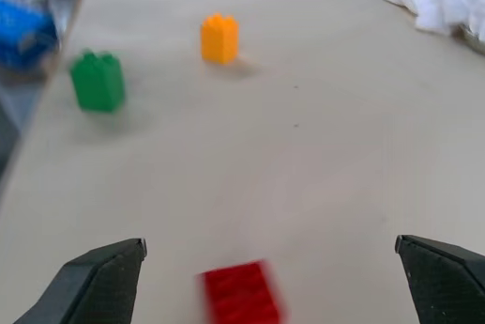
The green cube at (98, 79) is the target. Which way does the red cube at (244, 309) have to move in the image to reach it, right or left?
left
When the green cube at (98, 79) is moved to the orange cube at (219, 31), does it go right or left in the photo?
right
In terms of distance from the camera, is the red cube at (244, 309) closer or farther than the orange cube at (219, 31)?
closer
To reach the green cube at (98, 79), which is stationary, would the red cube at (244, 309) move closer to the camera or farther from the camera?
farther
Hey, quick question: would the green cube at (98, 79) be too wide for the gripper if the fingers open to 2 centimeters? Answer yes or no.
yes
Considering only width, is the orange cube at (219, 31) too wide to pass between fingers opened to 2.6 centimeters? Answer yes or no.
yes
